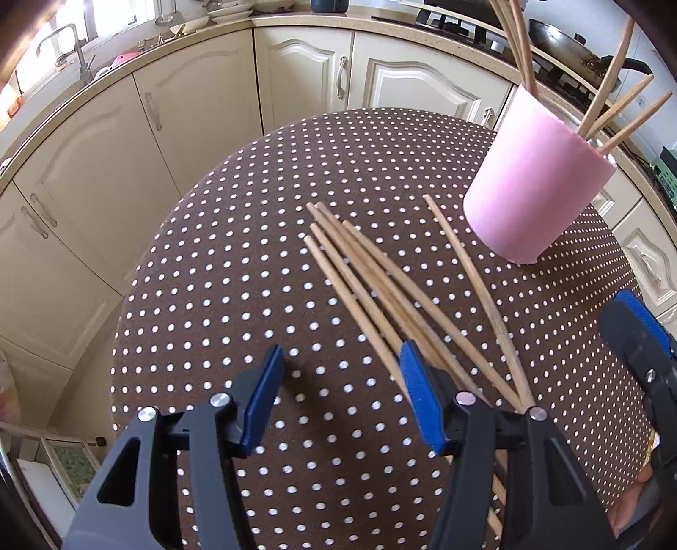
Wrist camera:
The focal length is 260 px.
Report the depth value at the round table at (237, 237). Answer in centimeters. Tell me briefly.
15.7cm.
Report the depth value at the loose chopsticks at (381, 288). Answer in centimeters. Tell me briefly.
14.5cm.
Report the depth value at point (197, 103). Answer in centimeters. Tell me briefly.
58.7cm.
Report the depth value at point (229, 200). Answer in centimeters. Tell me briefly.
17.2cm.
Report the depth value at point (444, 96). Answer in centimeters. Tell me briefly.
46.4cm.
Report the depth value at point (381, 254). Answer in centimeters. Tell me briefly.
15.6cm.
